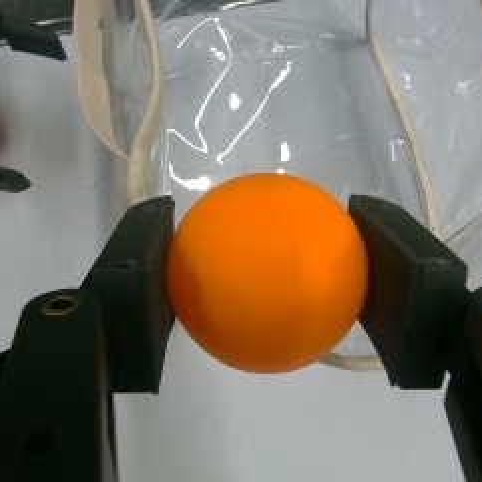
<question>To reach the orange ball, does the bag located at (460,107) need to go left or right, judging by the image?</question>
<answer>left</answer>
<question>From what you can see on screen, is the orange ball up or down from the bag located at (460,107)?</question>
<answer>down</answer>
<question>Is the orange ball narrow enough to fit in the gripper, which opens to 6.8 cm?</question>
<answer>Yes</answer>
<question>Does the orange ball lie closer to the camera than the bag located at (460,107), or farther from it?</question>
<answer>closer</answer>
